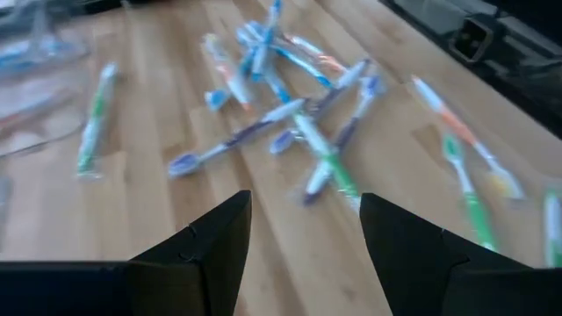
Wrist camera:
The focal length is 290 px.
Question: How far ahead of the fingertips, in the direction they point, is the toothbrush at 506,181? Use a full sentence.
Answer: The forward distance from the fingertips along the tool axis to the toothbrush at 506,181 is 5.9 inches.

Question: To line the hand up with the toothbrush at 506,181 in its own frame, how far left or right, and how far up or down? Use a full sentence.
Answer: The alignment correction needed for the toothbrush at 506,181 in the end effector's frame is 8.0 inches to the right and 2.2 inches down.

